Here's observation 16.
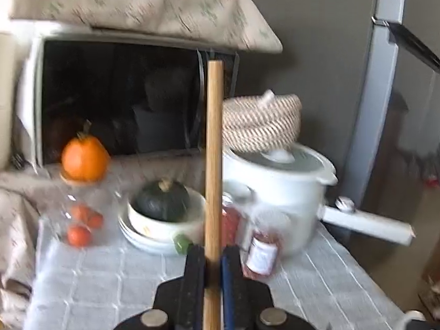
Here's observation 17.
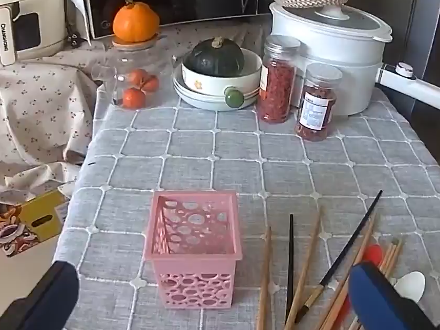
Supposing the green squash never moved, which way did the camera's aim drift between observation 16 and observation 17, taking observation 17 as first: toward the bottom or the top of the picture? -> the top
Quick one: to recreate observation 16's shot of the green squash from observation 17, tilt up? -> yes
